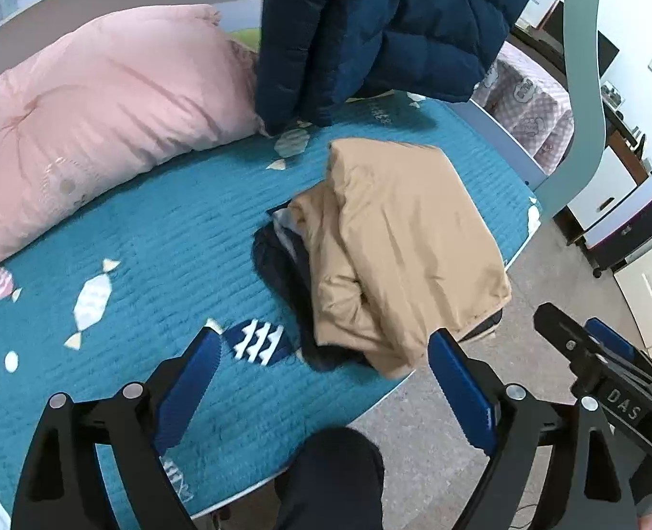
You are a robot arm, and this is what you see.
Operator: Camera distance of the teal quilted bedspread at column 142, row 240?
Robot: Maybe 451 mm.
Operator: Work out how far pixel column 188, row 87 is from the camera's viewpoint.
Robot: Maybe 414 mm.
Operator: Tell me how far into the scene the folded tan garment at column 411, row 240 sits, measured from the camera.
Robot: Roughly 350 mm from the viewpoint.
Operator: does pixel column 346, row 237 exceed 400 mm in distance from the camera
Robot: no
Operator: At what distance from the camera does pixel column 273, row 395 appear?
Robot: Looks like 406 mm.
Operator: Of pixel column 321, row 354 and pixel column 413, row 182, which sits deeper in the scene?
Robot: My answer is pixel column 321, row 354.
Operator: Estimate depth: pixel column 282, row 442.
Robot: It's roughly 380 mm from the lens.
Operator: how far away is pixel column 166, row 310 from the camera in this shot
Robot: About 418 mm.
